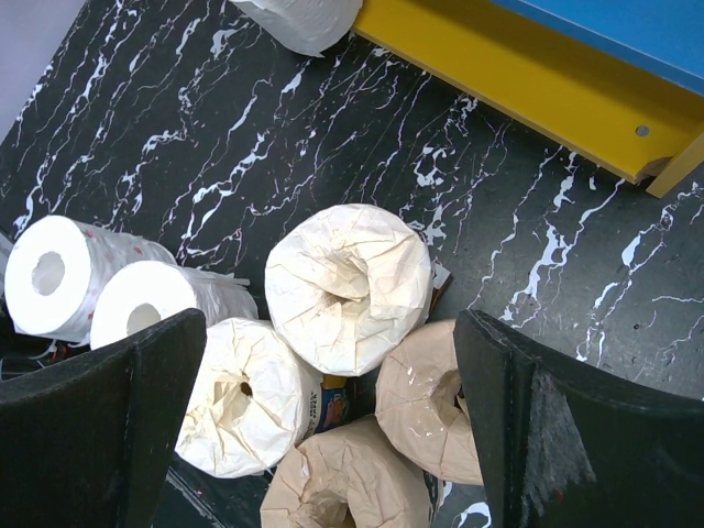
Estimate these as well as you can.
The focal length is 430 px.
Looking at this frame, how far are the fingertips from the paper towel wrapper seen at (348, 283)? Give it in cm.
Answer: Roughly 15.6 cm.
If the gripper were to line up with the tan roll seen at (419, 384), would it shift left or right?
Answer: I'm going with right.
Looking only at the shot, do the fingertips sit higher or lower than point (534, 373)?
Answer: The fingertips are higher in the shot.
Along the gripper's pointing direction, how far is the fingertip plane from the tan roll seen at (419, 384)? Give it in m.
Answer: 0.032 m or so.
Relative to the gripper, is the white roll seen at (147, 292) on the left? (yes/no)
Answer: Yes
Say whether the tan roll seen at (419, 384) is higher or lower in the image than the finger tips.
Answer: In the image, the tan roll seen at (419, 384) appears lower than the finger tips.
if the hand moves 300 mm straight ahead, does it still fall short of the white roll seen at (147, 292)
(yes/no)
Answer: No
